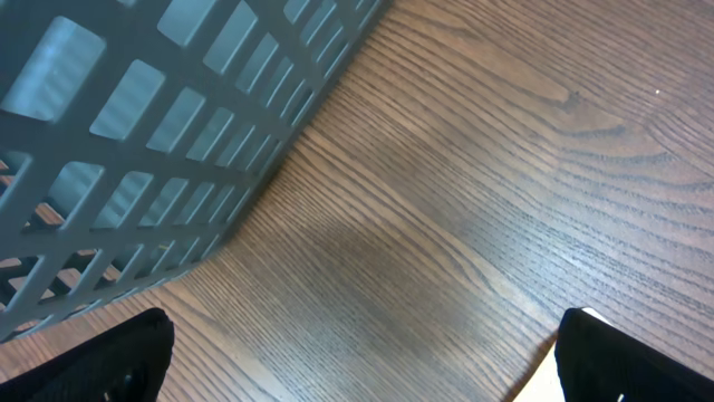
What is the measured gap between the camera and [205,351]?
0.276 meters

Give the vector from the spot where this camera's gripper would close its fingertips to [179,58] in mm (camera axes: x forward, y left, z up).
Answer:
(20, 57, 80)

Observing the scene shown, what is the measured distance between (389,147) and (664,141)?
0.573 ft

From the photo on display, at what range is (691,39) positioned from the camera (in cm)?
22.9

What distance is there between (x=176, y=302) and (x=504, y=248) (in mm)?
249

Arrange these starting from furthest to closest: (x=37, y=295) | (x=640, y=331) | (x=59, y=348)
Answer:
1. (x=59, y=348)
2. (x=640, y=331)
3. (x=37, y=295)

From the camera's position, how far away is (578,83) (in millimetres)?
240

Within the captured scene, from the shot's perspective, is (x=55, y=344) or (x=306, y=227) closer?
(x=306, y=227)

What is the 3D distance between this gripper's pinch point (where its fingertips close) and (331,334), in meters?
0.174

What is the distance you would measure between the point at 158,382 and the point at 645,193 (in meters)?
0.273

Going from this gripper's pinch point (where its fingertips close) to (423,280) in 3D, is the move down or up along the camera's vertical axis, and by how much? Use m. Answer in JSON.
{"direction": "down", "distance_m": 0.020}

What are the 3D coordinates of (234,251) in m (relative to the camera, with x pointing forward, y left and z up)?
(0.278, 0.095, -0.038)

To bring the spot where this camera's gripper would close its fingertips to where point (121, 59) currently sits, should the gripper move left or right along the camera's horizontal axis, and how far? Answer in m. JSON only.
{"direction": "left", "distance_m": 0.064}

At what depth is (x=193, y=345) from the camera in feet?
0.912

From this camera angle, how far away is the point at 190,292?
11.13 inches

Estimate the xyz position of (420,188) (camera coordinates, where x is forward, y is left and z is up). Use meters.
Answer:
(0.255, -0.043, 0.010)

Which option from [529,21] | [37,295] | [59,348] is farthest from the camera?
[59,348]

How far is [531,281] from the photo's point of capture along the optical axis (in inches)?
9.24

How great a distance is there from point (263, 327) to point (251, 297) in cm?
2.4

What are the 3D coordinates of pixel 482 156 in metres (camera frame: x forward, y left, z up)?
(0.248, -0.085, 0.031)

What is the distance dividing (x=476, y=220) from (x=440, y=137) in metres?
0.063

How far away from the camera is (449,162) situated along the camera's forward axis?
0.828 feet

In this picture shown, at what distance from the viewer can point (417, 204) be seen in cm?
25.4

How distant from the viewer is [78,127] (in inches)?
3.94

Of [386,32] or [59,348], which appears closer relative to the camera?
[386,32]

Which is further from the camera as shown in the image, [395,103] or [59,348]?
[59,348]

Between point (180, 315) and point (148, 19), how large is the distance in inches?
9.66
